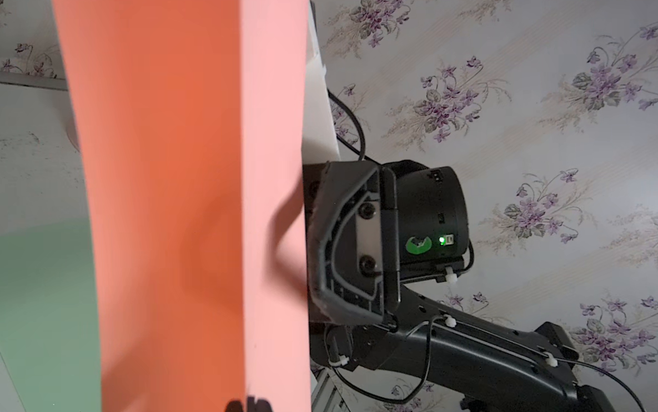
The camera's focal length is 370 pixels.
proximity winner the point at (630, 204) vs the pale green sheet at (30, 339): pale green sheet at (30, 339)
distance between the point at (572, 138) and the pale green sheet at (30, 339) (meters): 0.84
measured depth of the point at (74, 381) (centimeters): 39
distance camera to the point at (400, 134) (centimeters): 77
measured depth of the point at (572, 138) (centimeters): 71
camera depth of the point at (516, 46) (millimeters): 708
